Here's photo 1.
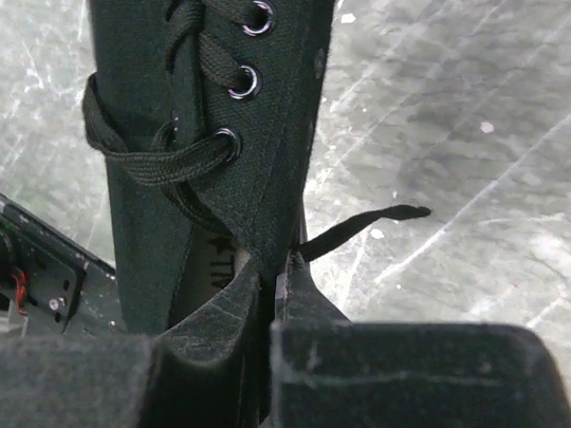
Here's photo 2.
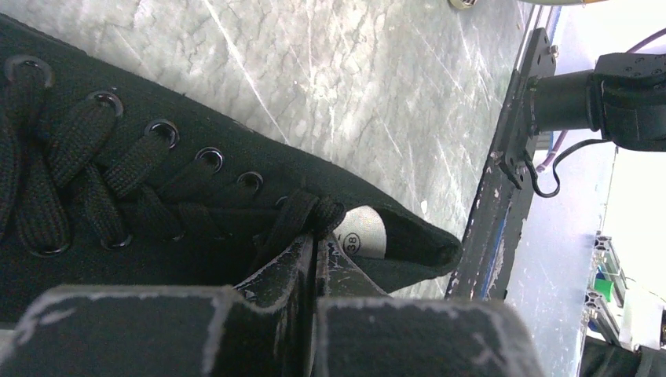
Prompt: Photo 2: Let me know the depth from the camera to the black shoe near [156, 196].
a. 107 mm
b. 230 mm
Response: a.

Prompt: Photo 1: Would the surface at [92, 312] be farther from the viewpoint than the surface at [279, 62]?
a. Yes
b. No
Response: a.

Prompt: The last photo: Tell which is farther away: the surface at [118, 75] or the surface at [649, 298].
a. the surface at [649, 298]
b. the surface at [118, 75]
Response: a.

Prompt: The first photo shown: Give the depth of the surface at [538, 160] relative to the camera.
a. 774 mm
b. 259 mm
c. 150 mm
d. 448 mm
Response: b.

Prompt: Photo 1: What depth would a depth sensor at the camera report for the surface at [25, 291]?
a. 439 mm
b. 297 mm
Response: a.

